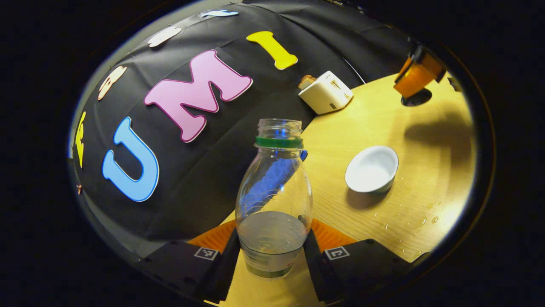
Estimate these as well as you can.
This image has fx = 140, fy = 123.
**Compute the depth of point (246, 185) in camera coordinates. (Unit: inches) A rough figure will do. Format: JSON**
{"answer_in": 3}

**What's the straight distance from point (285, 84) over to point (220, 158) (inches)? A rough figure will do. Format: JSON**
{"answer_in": 18}

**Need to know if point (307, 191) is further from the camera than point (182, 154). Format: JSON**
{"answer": false}

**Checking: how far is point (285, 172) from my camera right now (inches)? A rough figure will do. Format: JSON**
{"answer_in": 3}

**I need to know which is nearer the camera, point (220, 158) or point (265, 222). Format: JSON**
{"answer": "point (265, 222)"}

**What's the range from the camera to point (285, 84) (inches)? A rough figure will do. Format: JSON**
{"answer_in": 21}

